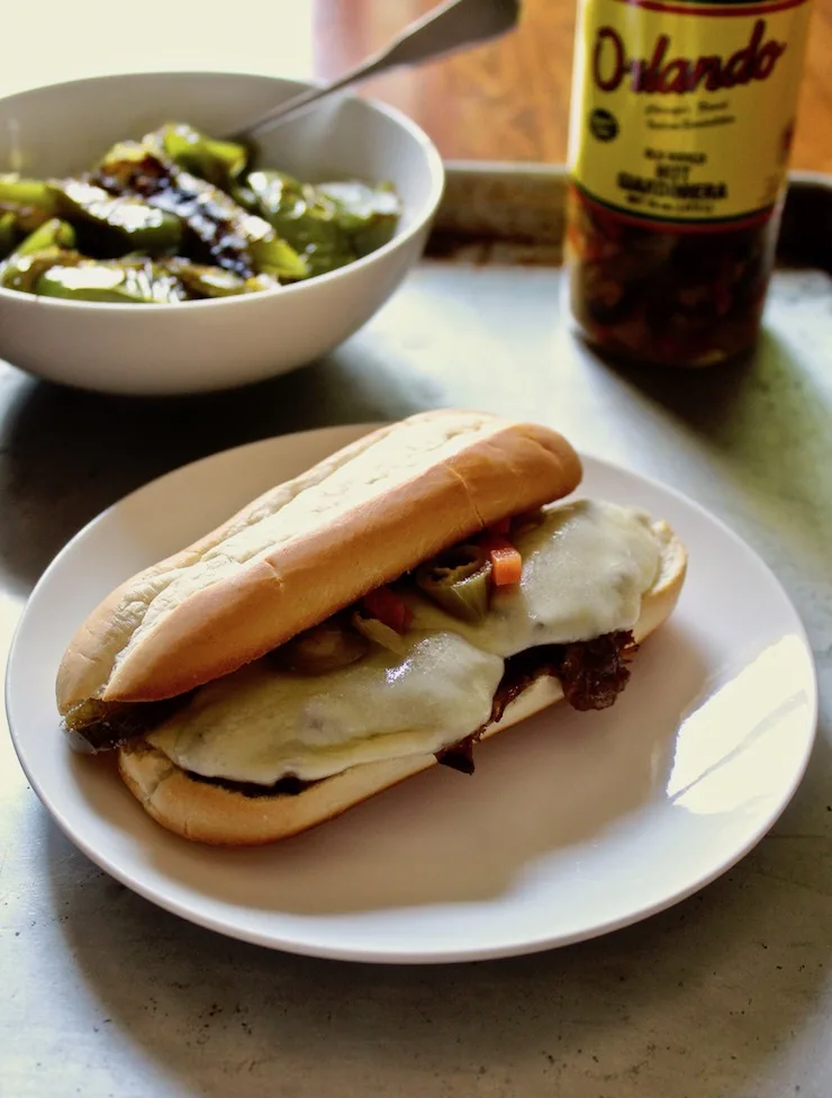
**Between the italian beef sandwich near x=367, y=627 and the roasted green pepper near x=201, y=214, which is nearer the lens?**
The italian beef sandwich

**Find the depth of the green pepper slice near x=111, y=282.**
~64.2 centimetres

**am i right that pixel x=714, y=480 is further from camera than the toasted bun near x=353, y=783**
Yep

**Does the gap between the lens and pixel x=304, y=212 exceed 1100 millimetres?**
Nope

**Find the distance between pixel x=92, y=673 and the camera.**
~51.7 centimetres

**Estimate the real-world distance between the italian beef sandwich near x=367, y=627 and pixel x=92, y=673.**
~7.9 centimetres

